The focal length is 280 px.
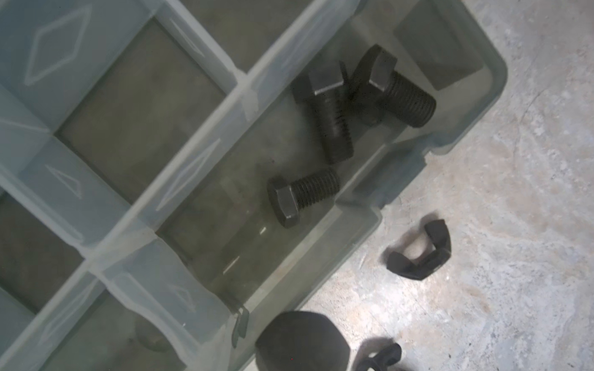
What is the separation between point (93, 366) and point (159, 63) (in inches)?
5.88

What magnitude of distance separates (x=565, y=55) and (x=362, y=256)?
0.15 metres

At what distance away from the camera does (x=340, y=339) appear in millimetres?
78

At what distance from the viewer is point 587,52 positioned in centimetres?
16.8

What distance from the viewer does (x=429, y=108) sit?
0.14m

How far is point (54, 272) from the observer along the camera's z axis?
13.8 centimetres

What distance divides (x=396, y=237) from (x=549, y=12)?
13.9 centimetres

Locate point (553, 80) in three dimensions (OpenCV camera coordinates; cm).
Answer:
(14.3, -5.3, 16.7)

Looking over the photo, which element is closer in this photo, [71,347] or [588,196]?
[71,347]

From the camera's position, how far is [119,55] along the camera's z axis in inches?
5.55

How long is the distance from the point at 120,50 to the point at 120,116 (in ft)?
0.09

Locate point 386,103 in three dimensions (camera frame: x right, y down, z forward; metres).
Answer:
(0.042, -0.035, 0.140)

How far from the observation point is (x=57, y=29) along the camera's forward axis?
5.34 inches

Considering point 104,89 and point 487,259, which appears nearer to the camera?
point 104,89

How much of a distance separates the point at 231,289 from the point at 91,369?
0.08m

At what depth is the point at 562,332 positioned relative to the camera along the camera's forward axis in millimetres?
170

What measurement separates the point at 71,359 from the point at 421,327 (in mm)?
194

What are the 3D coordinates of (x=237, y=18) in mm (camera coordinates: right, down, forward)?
(-29, -74, 148)

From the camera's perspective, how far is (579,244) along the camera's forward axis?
0.558 ft

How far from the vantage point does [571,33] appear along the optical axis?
0.548 ft
